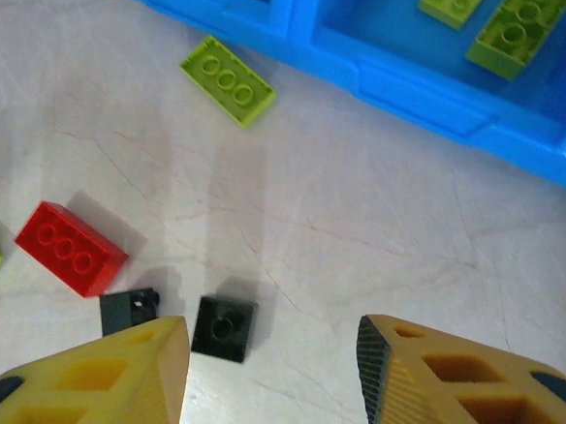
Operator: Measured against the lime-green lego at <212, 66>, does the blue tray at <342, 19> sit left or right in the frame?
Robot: Right.
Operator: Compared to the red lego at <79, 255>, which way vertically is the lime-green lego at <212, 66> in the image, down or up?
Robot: Up.
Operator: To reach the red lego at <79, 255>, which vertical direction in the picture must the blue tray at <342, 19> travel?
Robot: Down.
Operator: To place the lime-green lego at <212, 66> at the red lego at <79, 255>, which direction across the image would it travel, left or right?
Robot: Left.
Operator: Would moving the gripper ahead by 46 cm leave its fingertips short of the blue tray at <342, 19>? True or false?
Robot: False.
